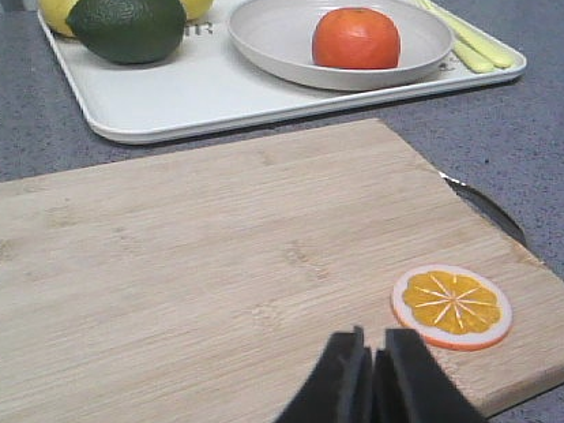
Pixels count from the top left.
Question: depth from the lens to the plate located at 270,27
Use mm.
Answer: around 635 mm

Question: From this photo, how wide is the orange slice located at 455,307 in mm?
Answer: around 58 mm

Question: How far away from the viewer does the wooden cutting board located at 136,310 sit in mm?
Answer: around 303 mm

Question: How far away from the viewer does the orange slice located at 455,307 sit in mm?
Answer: around 317 mm

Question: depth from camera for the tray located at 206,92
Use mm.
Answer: around 519 mm

